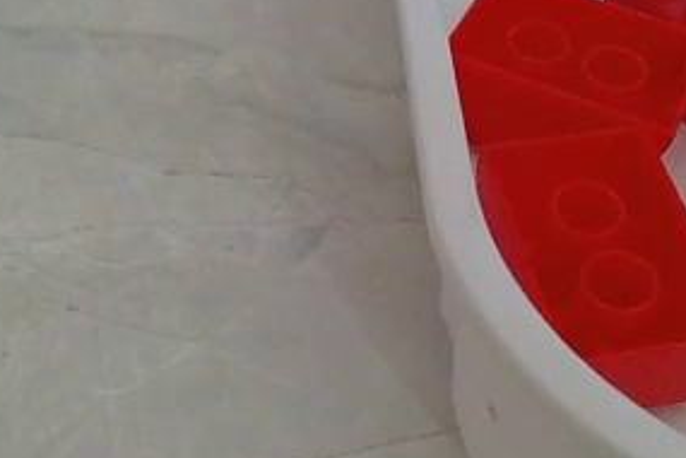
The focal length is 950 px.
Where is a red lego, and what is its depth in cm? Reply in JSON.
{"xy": [598, 242], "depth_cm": 15.5}
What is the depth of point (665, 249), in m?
0.155
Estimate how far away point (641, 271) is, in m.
0.151
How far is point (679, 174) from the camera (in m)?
0.197
